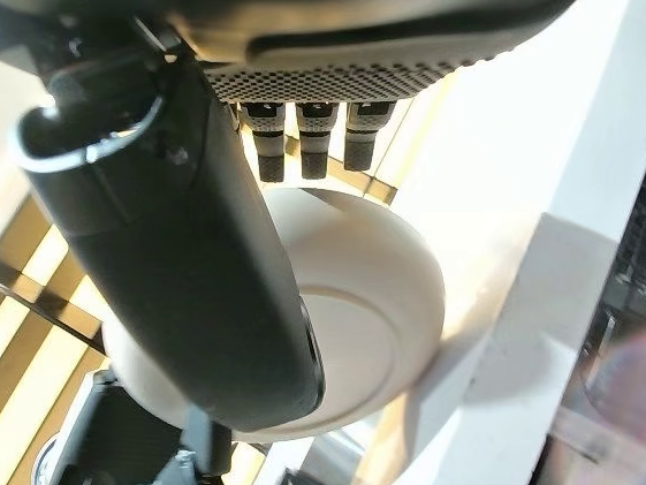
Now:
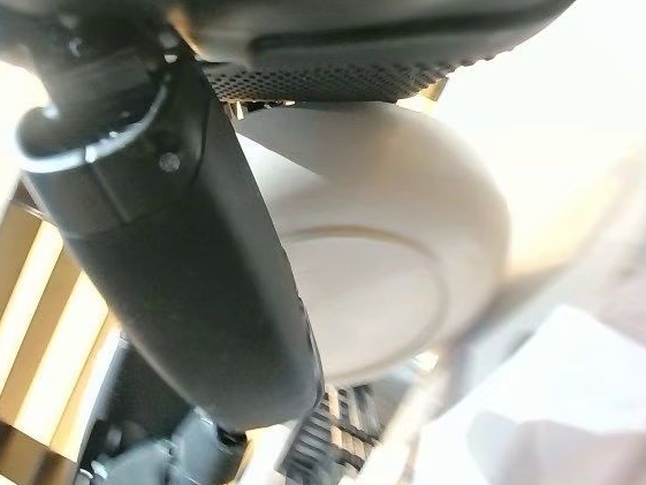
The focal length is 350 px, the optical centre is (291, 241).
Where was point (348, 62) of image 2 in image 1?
on the gripper
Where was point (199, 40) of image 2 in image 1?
on the gripper
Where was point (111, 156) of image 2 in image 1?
on the gripper
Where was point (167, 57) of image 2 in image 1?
on the gripper
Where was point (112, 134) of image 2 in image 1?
on the gripper
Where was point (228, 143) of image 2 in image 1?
on the gripper
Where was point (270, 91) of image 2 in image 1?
on the gripper
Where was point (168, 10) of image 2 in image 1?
on the gripper
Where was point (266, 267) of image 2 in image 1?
on the gripper
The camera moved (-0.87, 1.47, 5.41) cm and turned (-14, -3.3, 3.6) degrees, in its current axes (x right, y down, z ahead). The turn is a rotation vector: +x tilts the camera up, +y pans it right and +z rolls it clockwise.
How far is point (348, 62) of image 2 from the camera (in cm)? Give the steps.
Match in image 1: it moves with the camera, so can't triangulate
Depth ≈ 6.4 cm
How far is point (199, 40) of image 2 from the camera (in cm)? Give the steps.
Match in image 1: it moves with the camera, so can't triangulate
Depth ≈ 5.4 cm
